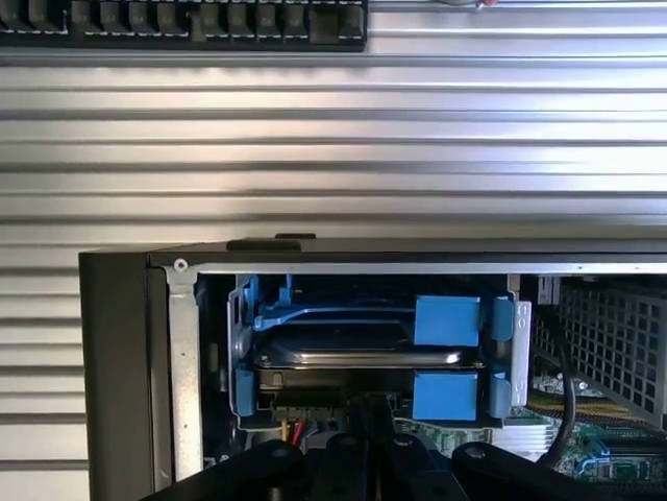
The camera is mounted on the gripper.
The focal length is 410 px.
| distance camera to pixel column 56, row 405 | 33.4 cm |
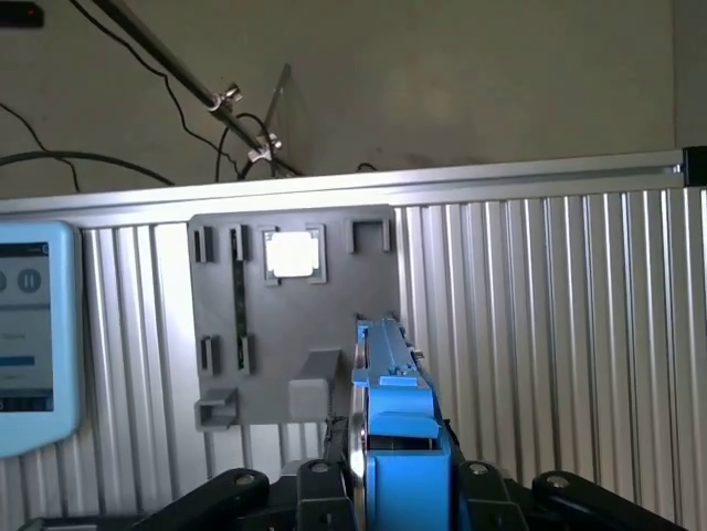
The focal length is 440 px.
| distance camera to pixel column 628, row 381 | 44.0 cm |
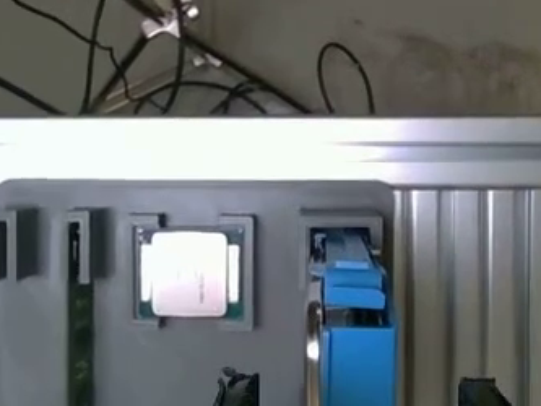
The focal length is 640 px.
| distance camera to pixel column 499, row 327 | 33.4 cm |
